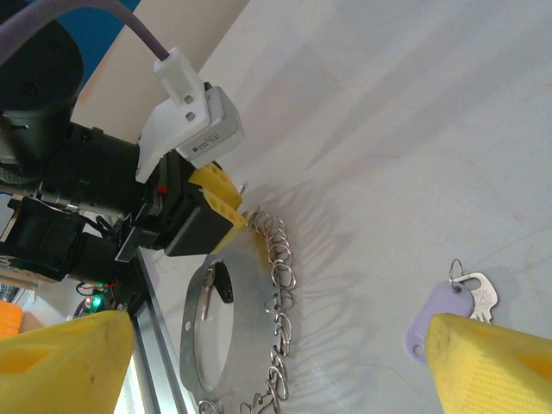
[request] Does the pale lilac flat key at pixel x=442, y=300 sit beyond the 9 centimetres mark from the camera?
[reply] Yes.
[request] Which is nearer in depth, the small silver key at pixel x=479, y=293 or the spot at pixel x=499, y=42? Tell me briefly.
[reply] The nearer one is the small silver key at pixel x=479, y=293.
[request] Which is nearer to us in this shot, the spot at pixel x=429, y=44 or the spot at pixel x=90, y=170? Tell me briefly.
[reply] The spot at pixel x=90, y=170 is the nearer one.
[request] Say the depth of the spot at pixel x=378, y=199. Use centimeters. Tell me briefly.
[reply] 24.6 centimetres, roughly.
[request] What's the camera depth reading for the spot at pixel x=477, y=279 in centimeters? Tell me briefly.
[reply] The spot at pixel x=477, y=279 sits about 18.1 centimetres away.
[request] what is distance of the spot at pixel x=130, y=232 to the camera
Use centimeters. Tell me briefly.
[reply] That's 22.8 centimetres.
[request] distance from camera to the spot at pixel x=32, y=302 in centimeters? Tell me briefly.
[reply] 68.8 centimetres from the camera.
